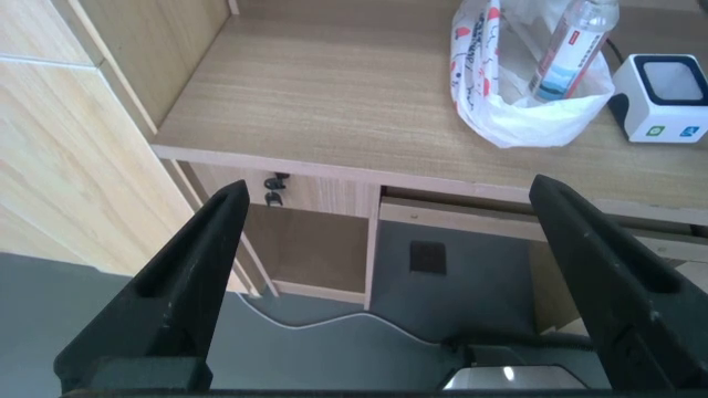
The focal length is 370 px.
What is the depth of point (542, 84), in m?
0.470
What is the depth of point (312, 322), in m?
1.076
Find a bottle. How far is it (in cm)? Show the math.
Location: (564, 75)
Edges: (553, 35), (592, 59)
Size in the image = sqrt((592 - 553)**2 + (59 - 35)**2) = 46 px
Physical size ~ 5.4 cm
Depth = focal length * physical size / size in the image = 370 * 5.4 / 46 = 43.4 cm
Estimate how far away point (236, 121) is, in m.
0.513
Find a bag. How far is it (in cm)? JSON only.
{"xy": [490, 84], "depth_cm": 44.7}
